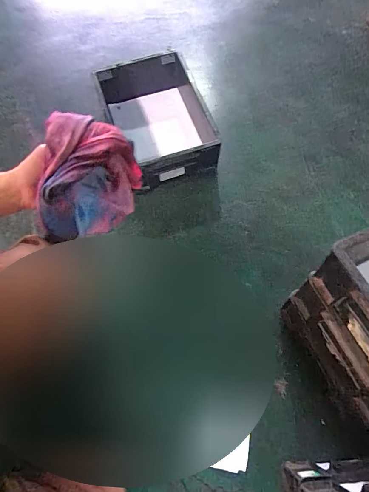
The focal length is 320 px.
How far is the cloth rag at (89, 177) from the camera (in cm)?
44.1
